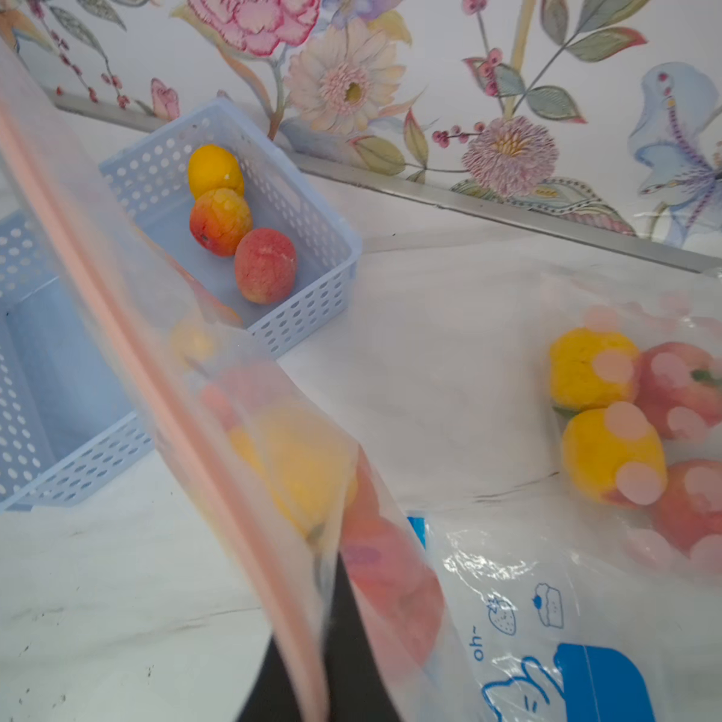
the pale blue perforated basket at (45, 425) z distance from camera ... 0.386 m
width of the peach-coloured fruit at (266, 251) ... 0.059 m
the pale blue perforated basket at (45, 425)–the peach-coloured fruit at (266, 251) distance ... 0.262 m
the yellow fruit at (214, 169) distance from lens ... 0.419 m
